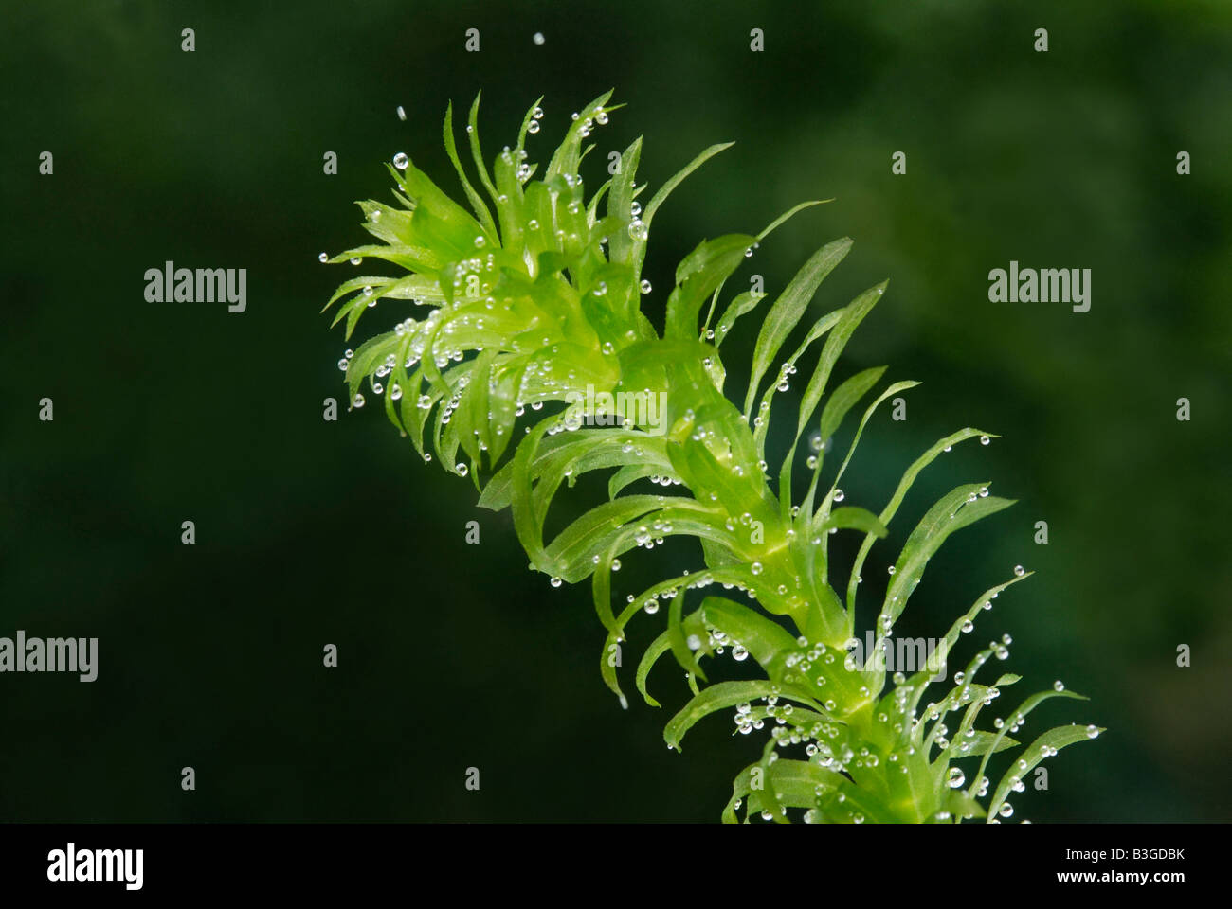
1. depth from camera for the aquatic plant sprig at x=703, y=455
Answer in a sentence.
Relative to the camera, the aquatic plant sprig at x=703, y=455 sits at a depth of 80 millimetres.
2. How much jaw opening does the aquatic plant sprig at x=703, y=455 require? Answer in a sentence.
The estimated width of the aquatic plant sprig at x=703, y=455 is 25 millimetres.
